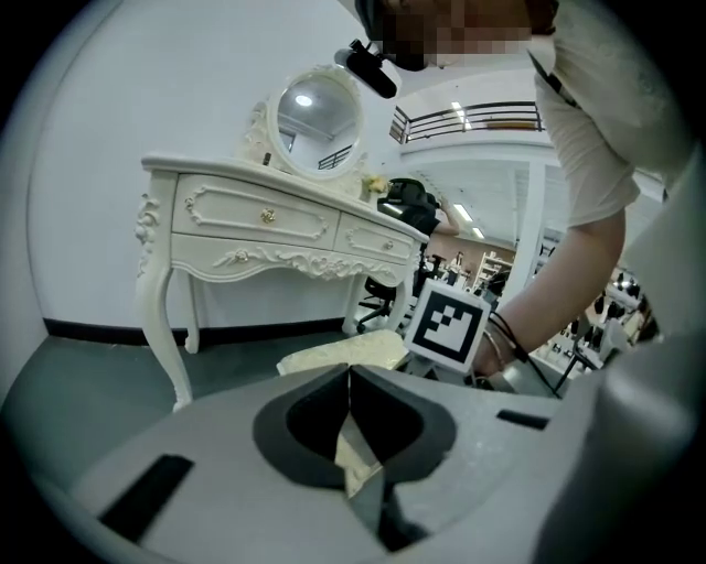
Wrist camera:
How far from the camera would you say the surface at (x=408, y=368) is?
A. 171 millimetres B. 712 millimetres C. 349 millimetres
A.
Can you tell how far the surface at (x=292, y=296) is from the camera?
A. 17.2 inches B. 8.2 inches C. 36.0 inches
C.
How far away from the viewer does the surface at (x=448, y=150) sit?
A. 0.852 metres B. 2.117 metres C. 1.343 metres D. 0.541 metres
B.
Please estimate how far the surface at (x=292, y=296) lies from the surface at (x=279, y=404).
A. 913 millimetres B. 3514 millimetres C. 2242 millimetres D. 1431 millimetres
A.
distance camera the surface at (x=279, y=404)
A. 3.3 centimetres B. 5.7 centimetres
B.
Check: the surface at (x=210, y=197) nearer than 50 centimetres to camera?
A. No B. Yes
B.
